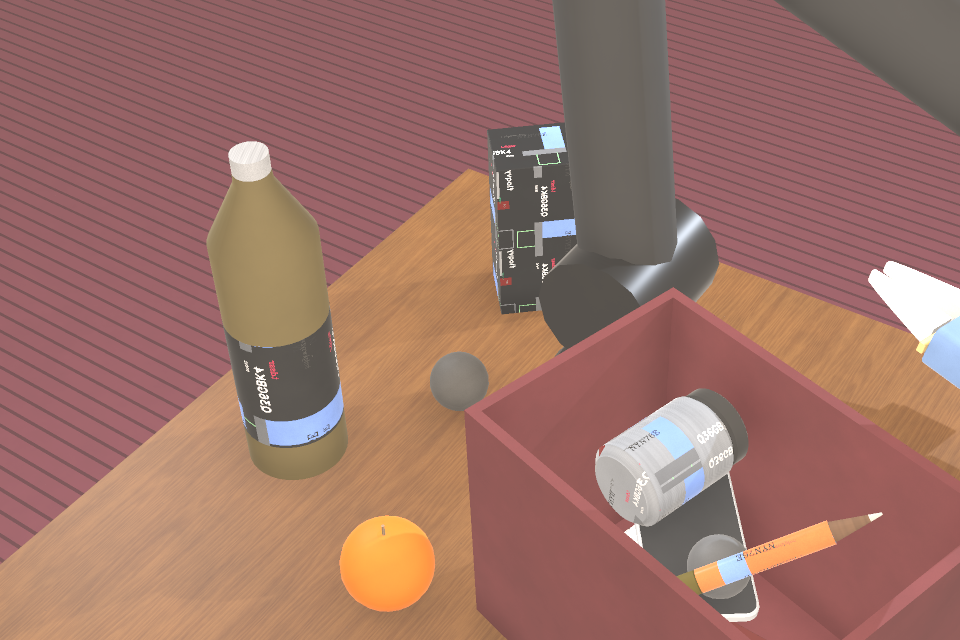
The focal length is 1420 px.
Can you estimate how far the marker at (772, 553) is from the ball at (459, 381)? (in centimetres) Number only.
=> 41.2
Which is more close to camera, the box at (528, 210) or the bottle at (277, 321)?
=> bottle
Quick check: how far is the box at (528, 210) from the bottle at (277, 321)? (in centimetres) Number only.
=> 29.9
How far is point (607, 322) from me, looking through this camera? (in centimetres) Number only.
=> 115.2
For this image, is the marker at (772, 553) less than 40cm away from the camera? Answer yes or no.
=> no
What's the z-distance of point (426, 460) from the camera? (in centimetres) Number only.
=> 124.5
